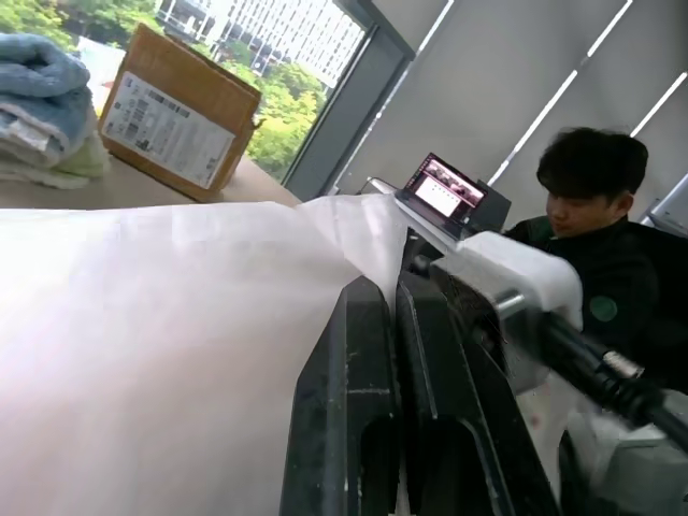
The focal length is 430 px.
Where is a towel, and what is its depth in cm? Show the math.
Location: (46, 110)
Edges: (48, 39), (48, 167)
Size in pixels = 167 − 39 = 128 px
Physical size ≈ 9.5 cm
Depth = focal length × physical size / size in pixels = 430 × 9.5 / 128 = 31.9 cm
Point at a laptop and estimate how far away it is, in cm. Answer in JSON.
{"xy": [435, 196], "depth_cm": 110.0}
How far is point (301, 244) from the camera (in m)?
0.11
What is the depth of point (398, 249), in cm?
9.6
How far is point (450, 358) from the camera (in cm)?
6.4
